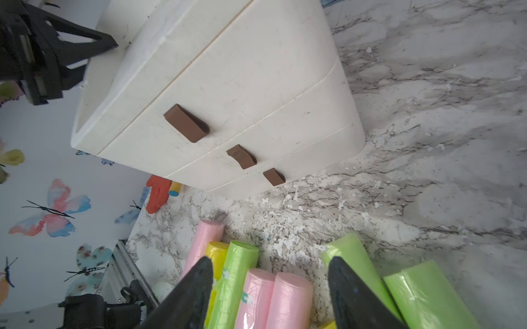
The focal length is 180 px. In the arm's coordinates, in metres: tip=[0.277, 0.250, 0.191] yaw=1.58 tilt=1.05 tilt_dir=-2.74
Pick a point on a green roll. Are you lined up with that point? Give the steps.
Green roll: at (432, 307)
Going straight down, the gripper lands at: (347, 266)
Gap right in the picture ≈ 0.072 m
Gap up in the picture ≈ -0.028 m
Picture right, in the arm's axes = (cos(yaw), sin(yaw)) = (cos(1.58), sin(1.58)) = (-0.009, 1.000)
Picture up, in the arm's axes = (-sin(yaw), cos(yaw)) = (-1.000, -0.009)
Move = gap right × picture right + gap up × picture up = 0.072 × (-0.009, 1.000) + (-0.028) × (-1.000, -0.009) = (0.027, 0.072) m
New position = tip + move = (0.277, 0.250) + (0.027, 0.072) = (0.304, 0.322) m
Distance to move = √(0.027² + 0.072²) = 0.077 m
Lined up (within 0.02 m)? 0.077 ≥ 0.02, so no
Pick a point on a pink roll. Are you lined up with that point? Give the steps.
Pink roll: at (255, 303)
Going straight down, the gripper lands at: (347, 266)
Gap right in the picture ≈ -0.110 m
Gap up in the picture ≈ -0.041 m
Picture right, in the arm's axes = (cos(yaw), sin(yaw)) = (cos(1.58), sin(1.58)) = (-0.009, 1.000)
Picture up, in the arm's axes = (-sin(yaw), cos(yaw)) = (-1.000, -0.009)
Move = gap right × picture right + gap up × picture up = -0.110 × (-0.009, 1.000) + (-0.041) × (-1.000, -0.009) = (0.042, -0.110) m
New position = tip + move = (0.277, 0.250) + (0.042, -0.110) = (0.319, 0.140) m
Distance to move = √(0.042² + (-0.110)²) = 0.118 m
Lined up (within 0.02 m)? 0.118 ≥ 0.02, so no
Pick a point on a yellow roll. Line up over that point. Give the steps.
Yellow roll: at (216, 248)
Going straight down, the gripper lands at: (347, 266)
Gap right in the picture ≈ -0.191 m
Gap up in the picture ≈ 0.022 m
Picture right, in the arm's axes = (cos(yaw), sin(yaw)) = (cos(1.58), sin(1.58)) = (-0.009, 1.000)
Picture up, in the arm's axes = (-sin(yaw), cos(yaw)) = (-1.000, -0.009)
Move = gap right × picture right + gap up × picture up = -0.191 × (-0.009, 1.000) + 0.022 × (-1.000, -0.009) = (-0.020, -0.191) m
New position = tip + move = (0.277, 0.250) + (-0.020, -0.191) = (0.257, 0.059) m
Distance to move = √((-0.020)² + (-0.191)²) = 0.192 m
Already lined up (within 0.02 m)? 0.192 ≥ 0.02, so no
